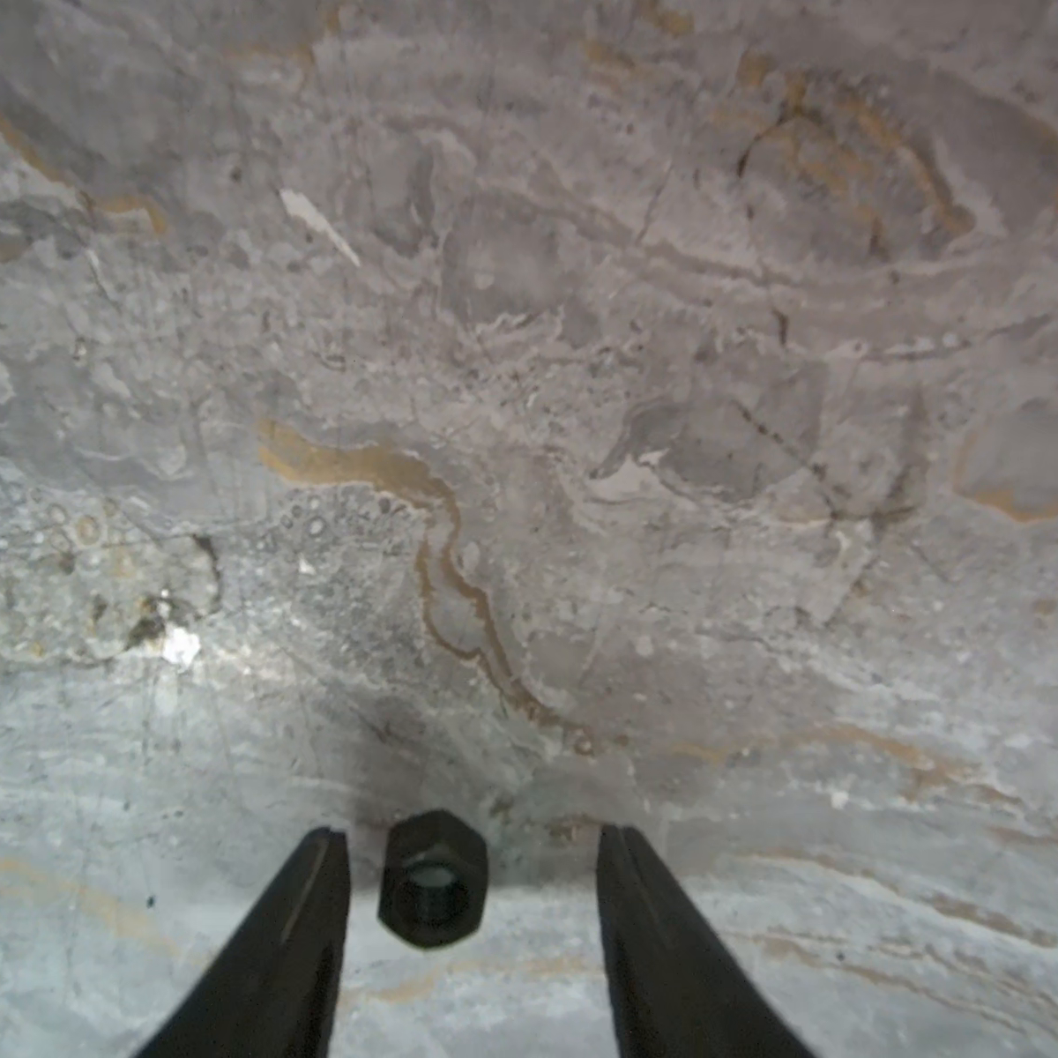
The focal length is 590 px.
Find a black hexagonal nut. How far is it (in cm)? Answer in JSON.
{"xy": [433, 901], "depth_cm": 10.0}
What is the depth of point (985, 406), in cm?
9.4
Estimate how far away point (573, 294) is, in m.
0.089
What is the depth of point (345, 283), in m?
0.087
